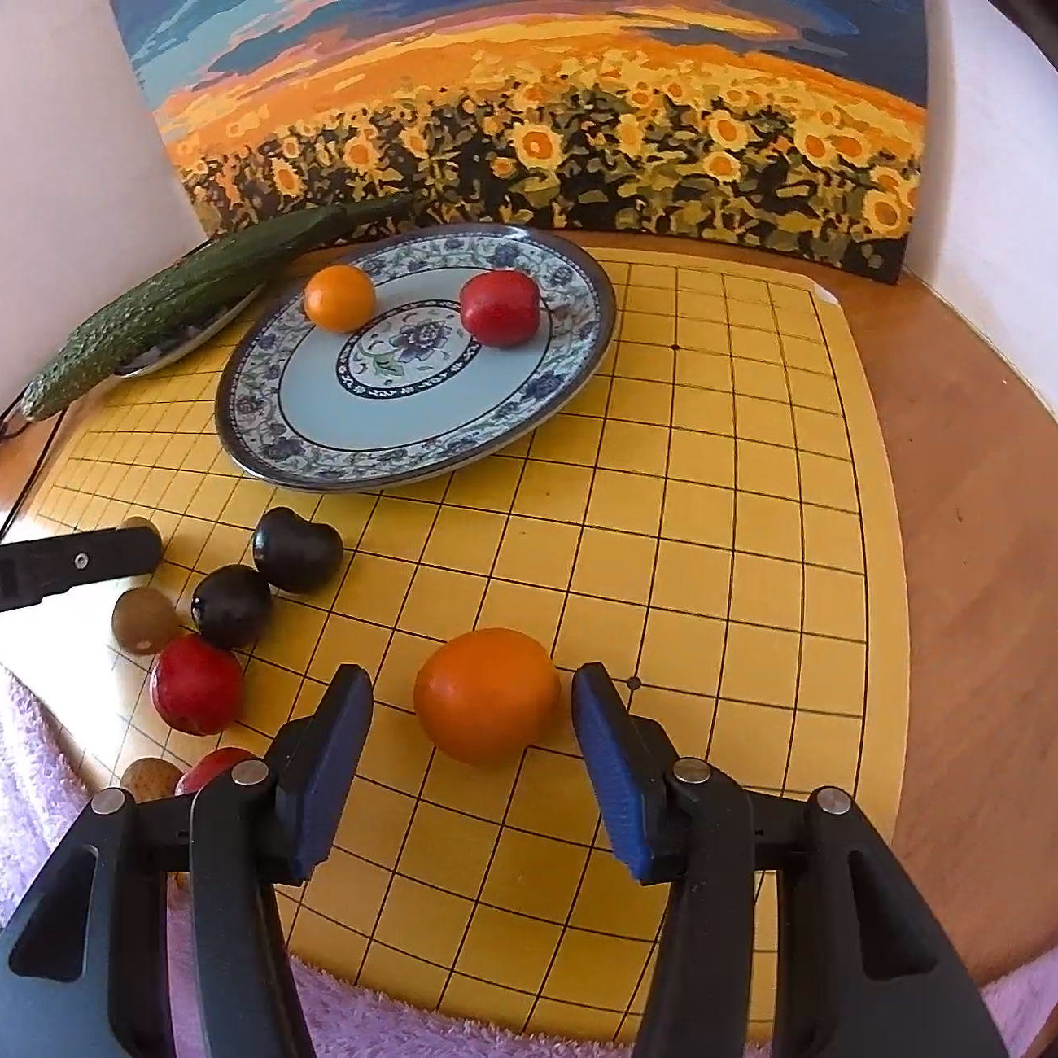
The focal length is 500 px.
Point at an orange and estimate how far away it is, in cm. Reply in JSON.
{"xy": [488, 688], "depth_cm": 10.8}
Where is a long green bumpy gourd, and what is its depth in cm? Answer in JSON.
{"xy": [239, 262], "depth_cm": 22.5}
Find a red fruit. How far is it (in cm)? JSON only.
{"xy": [497, 303], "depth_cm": 16.9}
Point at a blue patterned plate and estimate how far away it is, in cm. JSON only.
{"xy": [393, 402], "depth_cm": 18.8}
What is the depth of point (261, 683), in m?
0.148
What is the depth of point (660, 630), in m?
0.131
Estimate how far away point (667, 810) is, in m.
0.068
